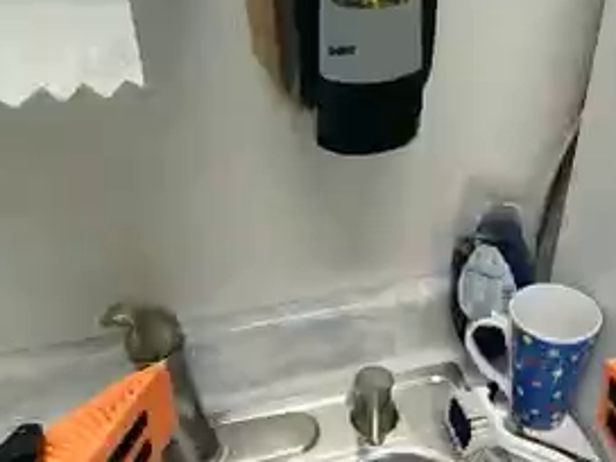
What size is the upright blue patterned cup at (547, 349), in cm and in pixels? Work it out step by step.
Actual span ~ 10.8 cm
Edge pixels: (512, 302), (577, 390)
Span in the image = sqrt((577 - 512)**2 + (390 - 302)**2) = 109 px
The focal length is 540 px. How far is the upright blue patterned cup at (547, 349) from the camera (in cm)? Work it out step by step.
Distance = focal length * actual span / span in the image = 540 * 10.8 / 109 = 53.5 cm
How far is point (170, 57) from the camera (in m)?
0.448
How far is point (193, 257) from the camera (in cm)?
55.8
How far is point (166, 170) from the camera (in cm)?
50.0
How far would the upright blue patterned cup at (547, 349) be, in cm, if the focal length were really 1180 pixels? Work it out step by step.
Distance = focal length * actual span / span in the image = 1180 * 10.8 / 109 = 116.9 cm
